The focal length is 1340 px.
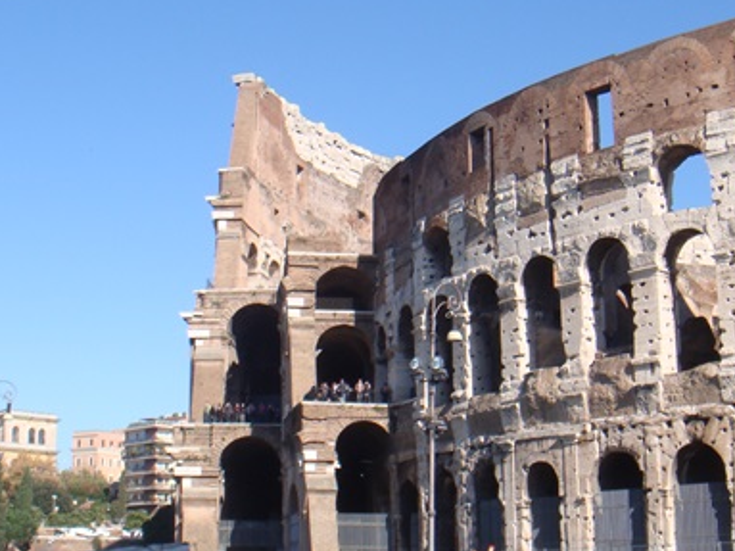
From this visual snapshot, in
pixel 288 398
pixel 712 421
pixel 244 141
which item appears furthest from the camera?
pixel 244 141

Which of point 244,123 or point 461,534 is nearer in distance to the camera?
point 461,534

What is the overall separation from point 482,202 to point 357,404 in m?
7.53

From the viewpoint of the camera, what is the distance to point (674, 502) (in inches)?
1127

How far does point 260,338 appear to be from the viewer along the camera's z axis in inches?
2001

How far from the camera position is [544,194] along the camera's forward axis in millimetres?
32094

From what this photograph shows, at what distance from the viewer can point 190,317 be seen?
44.8 m

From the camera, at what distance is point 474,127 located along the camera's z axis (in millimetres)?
34429

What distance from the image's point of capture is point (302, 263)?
136ft

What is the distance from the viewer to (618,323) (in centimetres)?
3608

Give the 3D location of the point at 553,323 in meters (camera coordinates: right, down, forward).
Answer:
(4.66, 1.20, 33.53)

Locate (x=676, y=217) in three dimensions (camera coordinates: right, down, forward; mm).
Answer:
(6773, -1261, 29452)

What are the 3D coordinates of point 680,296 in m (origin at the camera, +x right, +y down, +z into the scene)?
(8.52, 0.58, 36.56)

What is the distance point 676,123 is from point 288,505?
17.7 meters

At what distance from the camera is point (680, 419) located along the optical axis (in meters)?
28.6

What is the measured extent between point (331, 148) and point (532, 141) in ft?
85.4

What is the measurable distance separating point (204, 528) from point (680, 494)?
17.0 metres

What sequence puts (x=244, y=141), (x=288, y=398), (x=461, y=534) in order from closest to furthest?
(x=461, y=534)
(x=288, y=398)
(x=244, y=141)

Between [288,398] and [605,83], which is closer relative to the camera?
[605,83]

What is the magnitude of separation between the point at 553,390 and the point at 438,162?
26.5 feet

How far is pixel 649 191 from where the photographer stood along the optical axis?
29.8m

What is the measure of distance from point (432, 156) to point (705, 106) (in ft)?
30.2

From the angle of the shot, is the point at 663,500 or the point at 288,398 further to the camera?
the point at 288,398
